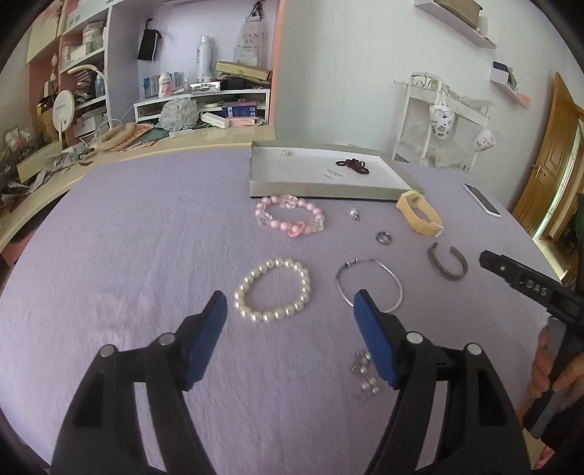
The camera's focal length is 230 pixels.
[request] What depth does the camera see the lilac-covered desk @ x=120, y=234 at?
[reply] roughly 9.1 in
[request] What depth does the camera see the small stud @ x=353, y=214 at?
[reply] roughly 11.8 in
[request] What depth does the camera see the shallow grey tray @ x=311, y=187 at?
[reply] roughly 12.3 in
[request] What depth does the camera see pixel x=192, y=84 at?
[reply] roughly 21.7 in
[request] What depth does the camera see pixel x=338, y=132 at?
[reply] roughly 36.9 in
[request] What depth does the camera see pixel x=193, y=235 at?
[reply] roughly 9.7 in
